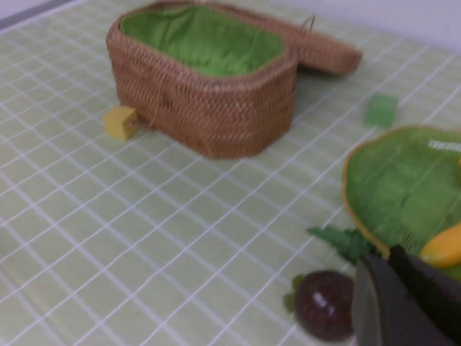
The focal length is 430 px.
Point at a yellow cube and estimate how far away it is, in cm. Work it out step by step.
Location: (121, 116)
Opposite edges: (119, 105), (122, 139)
Size in the image = √((122 - 119)² + (139 - 105)²) = 34 px
True size ≈ 4.7 cm
Depth = focal length · true size / size in the image = 430 · 4.7 / 34 = 59.4 cm
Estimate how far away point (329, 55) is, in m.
0.613
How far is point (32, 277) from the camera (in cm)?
46.5
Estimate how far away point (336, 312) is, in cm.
36.6
